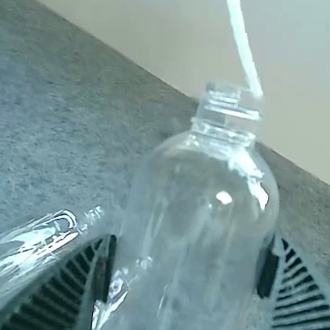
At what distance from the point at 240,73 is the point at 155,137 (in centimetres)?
13.6

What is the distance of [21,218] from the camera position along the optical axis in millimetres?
271

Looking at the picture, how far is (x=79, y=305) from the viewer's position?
0.101 metres

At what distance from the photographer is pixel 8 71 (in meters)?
0.414

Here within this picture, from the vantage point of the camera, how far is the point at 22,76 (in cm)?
41.6

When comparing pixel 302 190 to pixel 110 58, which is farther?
pixel 110 58

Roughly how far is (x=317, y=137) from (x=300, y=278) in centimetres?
36.2

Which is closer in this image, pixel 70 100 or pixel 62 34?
pixel 70 100

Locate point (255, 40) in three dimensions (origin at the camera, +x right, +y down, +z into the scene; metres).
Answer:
(0.099, -0.136, 0.451)

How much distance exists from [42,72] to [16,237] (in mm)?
256

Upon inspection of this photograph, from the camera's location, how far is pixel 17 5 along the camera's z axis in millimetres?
558

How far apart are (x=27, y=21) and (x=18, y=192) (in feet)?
1.054

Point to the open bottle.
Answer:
(192,237)

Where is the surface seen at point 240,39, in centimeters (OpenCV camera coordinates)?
(8.4, -14.0, 45.9)

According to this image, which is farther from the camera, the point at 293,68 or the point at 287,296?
the point at 293,68

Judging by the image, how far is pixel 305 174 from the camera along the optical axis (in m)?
0.452

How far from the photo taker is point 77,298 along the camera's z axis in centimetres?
10.3

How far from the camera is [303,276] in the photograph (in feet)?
0.361
